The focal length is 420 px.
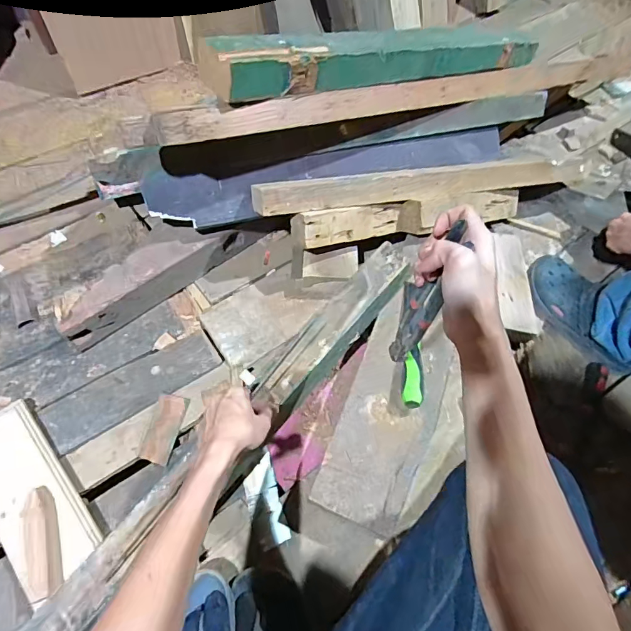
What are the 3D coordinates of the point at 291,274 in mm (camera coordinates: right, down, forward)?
(-52, -89, 911)

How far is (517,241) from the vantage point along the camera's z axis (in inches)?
36.96

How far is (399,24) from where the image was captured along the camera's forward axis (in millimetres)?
1256

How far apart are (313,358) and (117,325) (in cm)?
42.0

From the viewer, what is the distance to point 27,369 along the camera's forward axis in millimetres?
787

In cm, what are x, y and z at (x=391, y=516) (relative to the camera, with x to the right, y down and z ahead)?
(11.0, 29.1, 60.9)

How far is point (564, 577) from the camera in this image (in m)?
0.307

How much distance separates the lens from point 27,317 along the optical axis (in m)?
0.834

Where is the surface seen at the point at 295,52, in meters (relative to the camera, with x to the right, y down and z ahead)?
(-0.032, -0.416, 0.665)

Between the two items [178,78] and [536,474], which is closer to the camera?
[536,474]

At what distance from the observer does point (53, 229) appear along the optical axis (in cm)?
96.9

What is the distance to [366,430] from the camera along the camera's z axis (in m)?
0.666

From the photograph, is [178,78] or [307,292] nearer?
[307,292]

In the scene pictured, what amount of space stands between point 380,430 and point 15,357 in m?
0.692

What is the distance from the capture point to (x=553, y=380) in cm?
82.6

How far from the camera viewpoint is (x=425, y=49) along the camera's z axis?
2.750 ft

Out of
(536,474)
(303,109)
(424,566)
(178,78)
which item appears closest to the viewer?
(536,474)

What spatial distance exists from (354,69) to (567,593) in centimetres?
78.9

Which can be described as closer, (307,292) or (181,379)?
(181,379)

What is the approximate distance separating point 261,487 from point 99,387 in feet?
1.145

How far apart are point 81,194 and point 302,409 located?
29.88 inches

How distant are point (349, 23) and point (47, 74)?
888 millimetres

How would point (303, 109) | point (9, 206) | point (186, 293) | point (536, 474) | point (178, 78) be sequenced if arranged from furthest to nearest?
point (178, 78)
point (9, 206)
point (186, 293)
point (303, 109)
point (536, 474)
